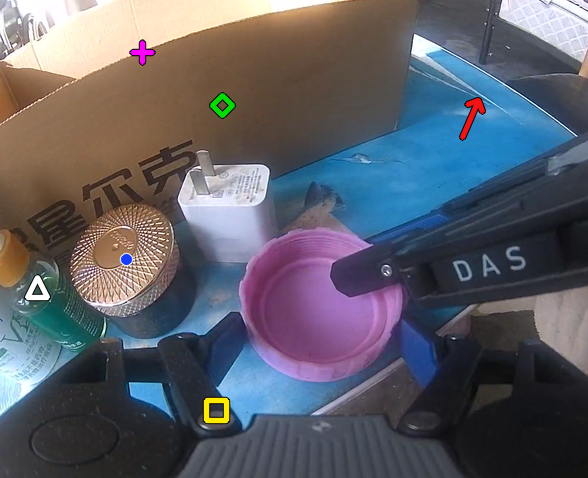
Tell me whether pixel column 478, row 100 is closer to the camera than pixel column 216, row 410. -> no
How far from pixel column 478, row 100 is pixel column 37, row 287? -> 38.9 centimeters
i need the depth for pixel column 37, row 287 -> 12.6 centimeters
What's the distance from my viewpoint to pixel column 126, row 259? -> 14.7 centimeters
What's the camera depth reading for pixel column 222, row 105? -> 17.2 centimeters
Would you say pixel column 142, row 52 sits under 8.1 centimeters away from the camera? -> no
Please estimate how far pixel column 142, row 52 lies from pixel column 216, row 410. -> 14.2 centimeters
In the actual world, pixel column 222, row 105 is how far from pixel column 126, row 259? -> 9.2 centimeters
